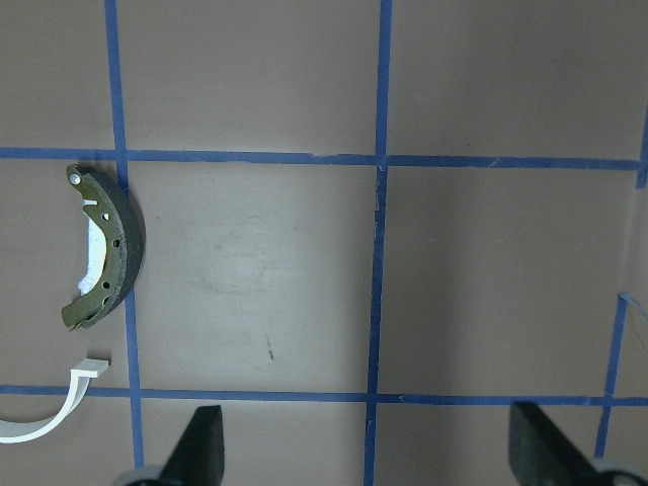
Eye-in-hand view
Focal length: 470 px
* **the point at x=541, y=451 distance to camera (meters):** 0.12
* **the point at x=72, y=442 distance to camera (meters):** 0.49
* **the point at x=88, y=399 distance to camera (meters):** 0.48
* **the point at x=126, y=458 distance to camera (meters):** 0.49
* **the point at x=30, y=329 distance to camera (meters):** 0.46
